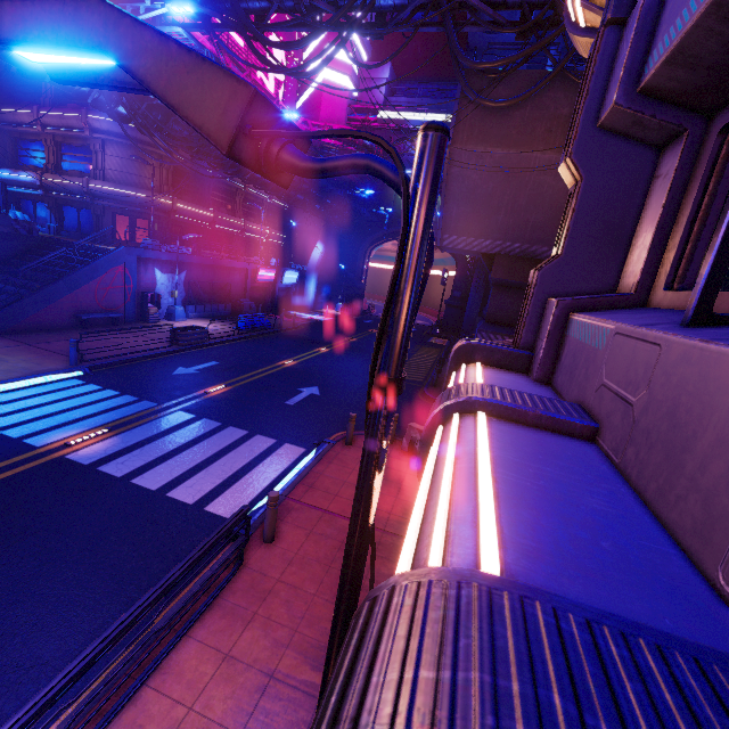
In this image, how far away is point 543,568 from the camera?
996 mm

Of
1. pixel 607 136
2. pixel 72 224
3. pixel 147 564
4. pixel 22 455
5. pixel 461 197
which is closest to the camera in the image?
pixel 607 136

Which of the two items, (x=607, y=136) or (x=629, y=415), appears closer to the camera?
(x=629, y=415)

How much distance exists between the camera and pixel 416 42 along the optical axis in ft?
165

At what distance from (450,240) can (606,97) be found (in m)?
15.8

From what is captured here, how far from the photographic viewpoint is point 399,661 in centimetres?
65

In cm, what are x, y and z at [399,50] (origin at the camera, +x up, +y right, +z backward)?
(1042, 115, -1210)

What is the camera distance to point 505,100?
38.1ft

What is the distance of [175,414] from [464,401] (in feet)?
40.8

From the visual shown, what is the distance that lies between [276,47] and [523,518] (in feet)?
56.7

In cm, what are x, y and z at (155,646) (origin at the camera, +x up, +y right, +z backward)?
(-365, -270, -471)

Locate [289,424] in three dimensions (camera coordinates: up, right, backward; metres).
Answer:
(-2.15, -2.68, -13.08)

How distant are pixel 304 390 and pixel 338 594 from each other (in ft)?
51.4

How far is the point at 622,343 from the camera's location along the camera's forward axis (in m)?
1.98

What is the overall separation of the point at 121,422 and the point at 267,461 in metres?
4.90

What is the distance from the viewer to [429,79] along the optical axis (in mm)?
50531

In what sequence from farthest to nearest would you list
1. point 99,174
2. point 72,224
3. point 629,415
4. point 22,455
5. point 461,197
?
point 72,224 → point 99,174 → point 461,197 → point 22,455 → point 629,415

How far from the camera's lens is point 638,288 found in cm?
298

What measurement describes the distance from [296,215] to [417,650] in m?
52.8

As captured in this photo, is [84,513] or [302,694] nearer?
[302,694]

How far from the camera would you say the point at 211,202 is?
35.7 metres

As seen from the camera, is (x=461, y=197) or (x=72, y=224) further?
(x=72, y=224)

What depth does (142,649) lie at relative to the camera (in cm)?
497
